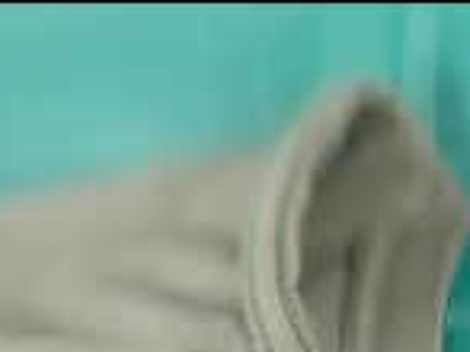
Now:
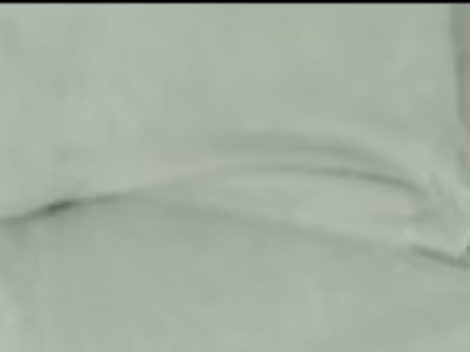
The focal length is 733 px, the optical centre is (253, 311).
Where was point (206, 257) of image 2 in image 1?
out of view
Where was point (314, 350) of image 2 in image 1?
out of view
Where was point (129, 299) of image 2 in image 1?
out of view
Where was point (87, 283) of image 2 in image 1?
out of view
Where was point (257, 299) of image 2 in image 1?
out of view
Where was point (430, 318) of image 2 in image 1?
out of view
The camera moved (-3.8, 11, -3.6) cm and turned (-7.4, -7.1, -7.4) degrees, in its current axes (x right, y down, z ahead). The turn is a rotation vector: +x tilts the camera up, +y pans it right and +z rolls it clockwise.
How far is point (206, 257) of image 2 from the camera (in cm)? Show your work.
Match in image 1: out of view, so can't triangulate
Depth by eye: about 34.3 cm
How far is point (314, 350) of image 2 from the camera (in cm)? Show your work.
Match in image 1: out of view, so can't triangulate
Depth by eye: about 33.0 cm
